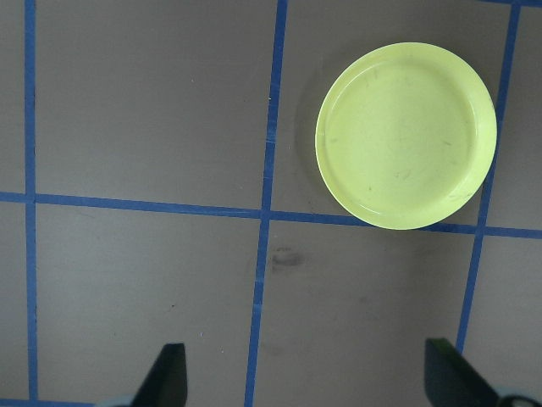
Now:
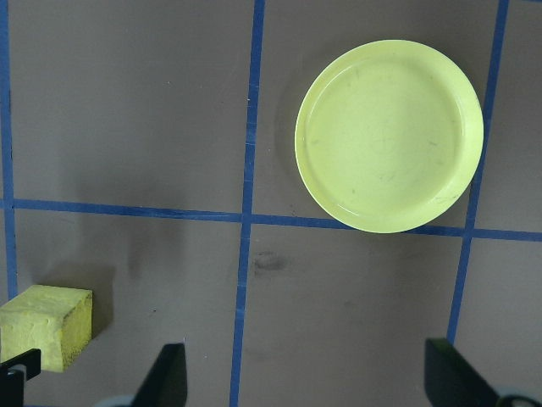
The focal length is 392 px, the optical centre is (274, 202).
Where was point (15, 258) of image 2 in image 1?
[35, 252]
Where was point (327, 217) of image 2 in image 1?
[344, 214]
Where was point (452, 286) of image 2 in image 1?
[464, 282]
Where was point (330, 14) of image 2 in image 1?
[350, 17]
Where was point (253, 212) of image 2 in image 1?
[272, 208]
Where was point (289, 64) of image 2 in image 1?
[309, 65]
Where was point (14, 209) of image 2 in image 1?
[36, 204]
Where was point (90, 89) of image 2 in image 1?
[114, 86]
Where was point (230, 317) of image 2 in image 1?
[248, 312]
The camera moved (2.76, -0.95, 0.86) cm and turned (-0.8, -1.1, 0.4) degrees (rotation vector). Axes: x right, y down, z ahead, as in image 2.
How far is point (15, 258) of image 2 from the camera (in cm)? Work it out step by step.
Same point in image 1: (35, 252)
Lens distortion: small
Corrected for the turn = (35, 252) rotated by (0.8, 1.1, -0.4) degrees = (46, 248)
Parallax in x = 46 - 15 = 31 px
Pixels from centre = 46 - 274 = -228 px
Depth = (focal length * move right - pixels from centre * move ahead) / parallax = (392 * 2.76 - (-228) * 0.86) / 31 = (1081.92 - (-196.08)) / 31 = 1278 / 31 = 41.2 cm
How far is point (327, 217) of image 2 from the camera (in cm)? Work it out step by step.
Same point in image 1: (344, 214)
Lens distortion: small
Corrected for the turn = (344, 214) rotated by (0.8, 1.1, -0.4) degrees = (352, 208)
Parallax in x = 352 - 327 = 25 px
Pixels from centre = 352 - 274 = 78 px
Depth = (focal length * move right - pixels from centre * move ahead) / parallax = (392 * 2.76 - 78 * 0.86) / 25 = (1081.92 - 67.08) / 25 = 1014.84 / 25 = 40.6 cm
